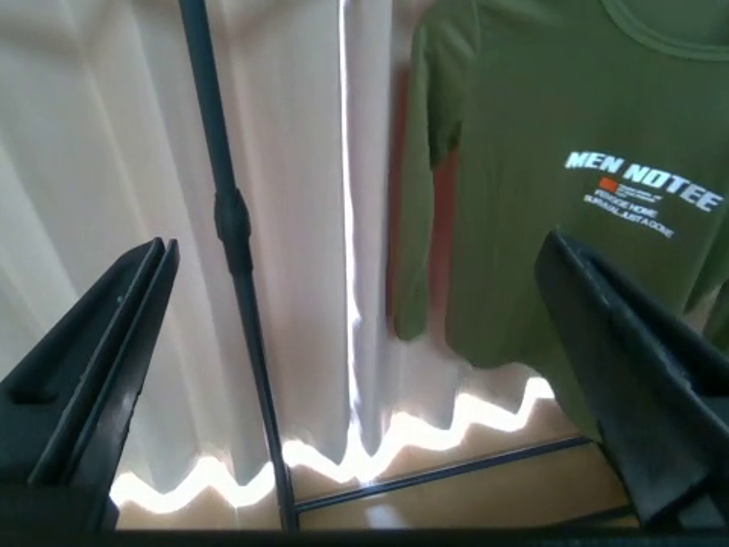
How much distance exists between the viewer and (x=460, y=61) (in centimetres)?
54.8

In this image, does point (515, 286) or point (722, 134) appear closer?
point (722, 134)

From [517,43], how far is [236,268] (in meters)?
0.36

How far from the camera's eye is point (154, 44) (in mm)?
493

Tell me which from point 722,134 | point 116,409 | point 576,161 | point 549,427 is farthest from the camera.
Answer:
point 549,427

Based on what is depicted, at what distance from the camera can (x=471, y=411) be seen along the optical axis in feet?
3.82

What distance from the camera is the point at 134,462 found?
97.5 centimetres

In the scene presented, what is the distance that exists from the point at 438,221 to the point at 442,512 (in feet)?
2.13

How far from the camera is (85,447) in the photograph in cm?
9.4

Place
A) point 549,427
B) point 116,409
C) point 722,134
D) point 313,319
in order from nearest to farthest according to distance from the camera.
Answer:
point 116,409
point 722,134
point 313,319
point 549,427

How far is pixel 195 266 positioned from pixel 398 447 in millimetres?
662

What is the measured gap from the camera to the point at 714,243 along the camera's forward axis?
1.597ft

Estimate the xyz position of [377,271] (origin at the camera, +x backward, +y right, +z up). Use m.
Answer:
(-0.758, 0.018, 0.003)

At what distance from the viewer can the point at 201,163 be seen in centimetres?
60.0

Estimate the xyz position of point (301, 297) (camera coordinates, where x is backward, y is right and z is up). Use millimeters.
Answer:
(-799, -102, -38)

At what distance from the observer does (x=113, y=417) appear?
4.22 inches

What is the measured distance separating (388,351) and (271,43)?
558 millimetres

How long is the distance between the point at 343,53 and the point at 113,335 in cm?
51.1

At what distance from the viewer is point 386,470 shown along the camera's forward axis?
1.10 meters

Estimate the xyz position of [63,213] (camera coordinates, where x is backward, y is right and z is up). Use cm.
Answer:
(-57.8, -36.8, 7.4)

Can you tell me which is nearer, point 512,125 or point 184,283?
point 512,125

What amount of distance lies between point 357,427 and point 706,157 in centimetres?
79.8

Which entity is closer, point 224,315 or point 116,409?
point 116,409
